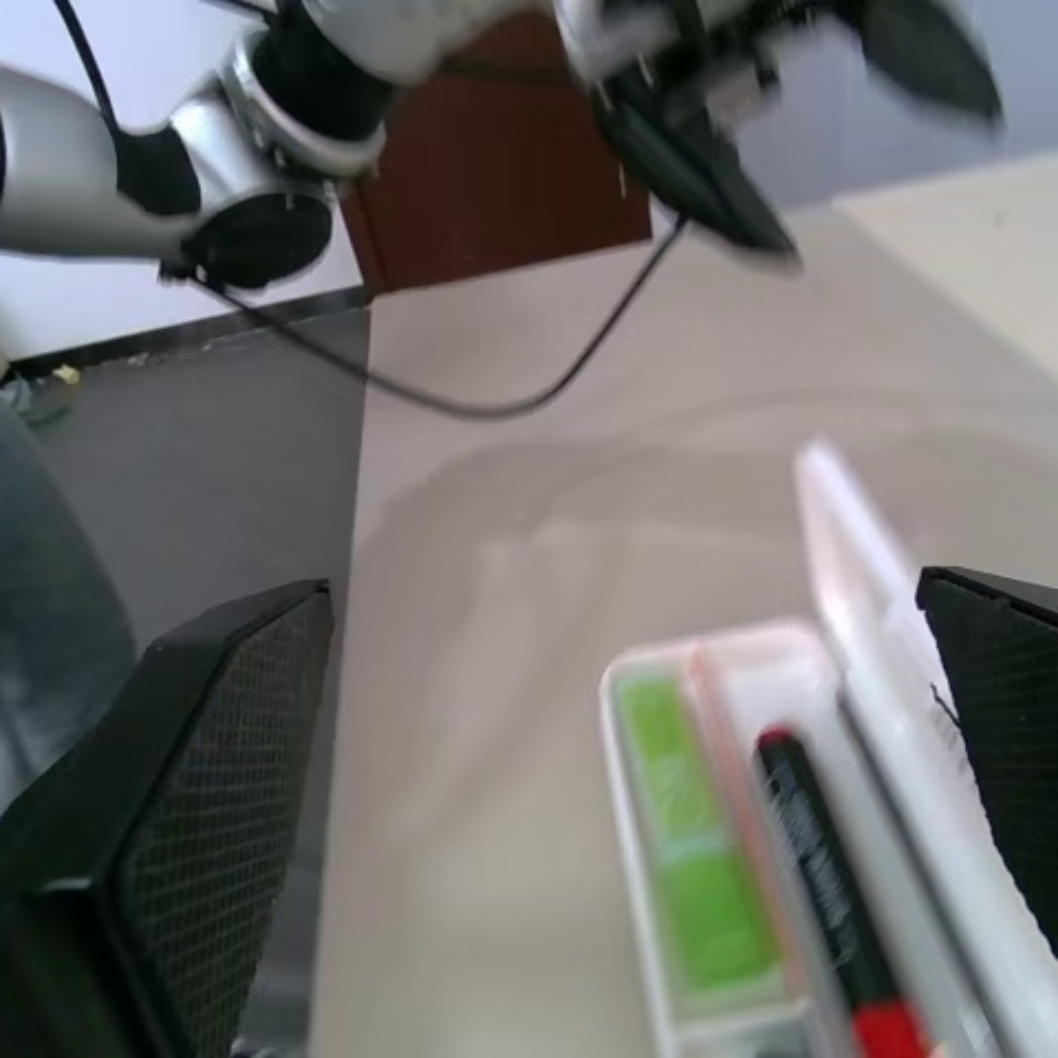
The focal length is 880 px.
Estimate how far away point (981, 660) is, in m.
0.090
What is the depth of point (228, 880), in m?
0.069
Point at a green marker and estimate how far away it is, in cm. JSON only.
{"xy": [713, 920], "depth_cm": 25.6}
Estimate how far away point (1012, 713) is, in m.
0.083
